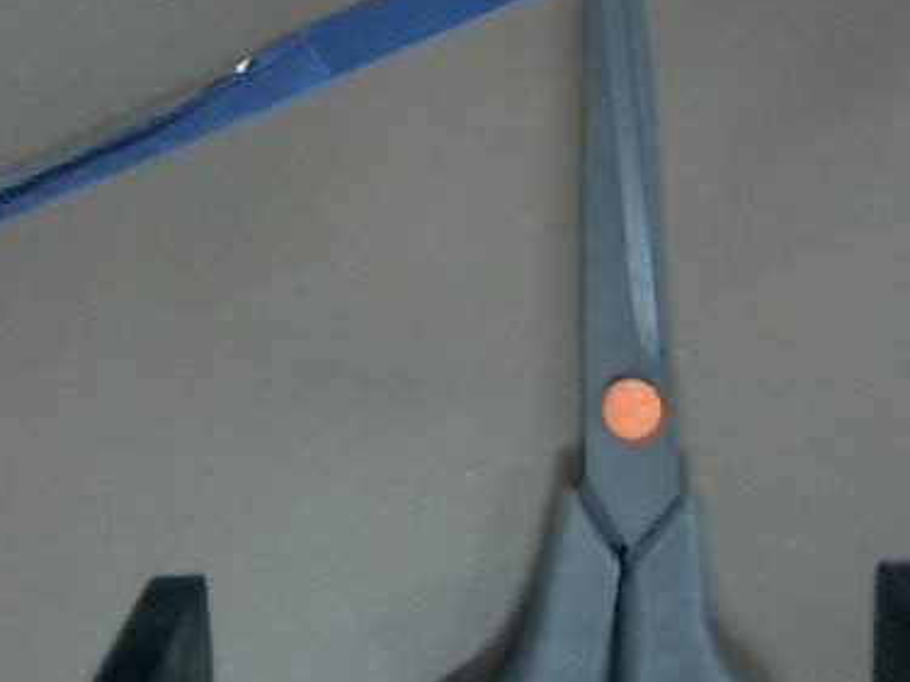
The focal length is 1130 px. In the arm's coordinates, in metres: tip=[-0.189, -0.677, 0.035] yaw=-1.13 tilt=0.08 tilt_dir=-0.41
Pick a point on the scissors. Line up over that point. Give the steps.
Scissors: pixel (622, 401)
Going straight down, the gripper lands at: (510, 512)
Gap right in the image: about 0.019 m
Gap up in the image: about 0.021 m
Image right, in the arm's axes = (cos(yaw), sin(yaw)) = (cos(-1.13), sin(-1.13)) = (0.427, -0.904)
Image up, in the arm's axes = (-sin(yaw), cos(yaw)) = (0.904, 0.427)
Move = gap right * image right + gap up * image up = 0.019 * (0.427, -0.904) + 0.021 * (0.904, 0.427) = (0.027, -0.008) m
Target = tip + move = (-0.189, -0.677) + (0.027, -0.008) = (-0.162, -0.685) m
Length of the move = sqrt(0.027^2 + (-0.008)^2) = 0.028 m
Lined up before the move (within 0.02 m)? 0.028 >= 0.02, so no
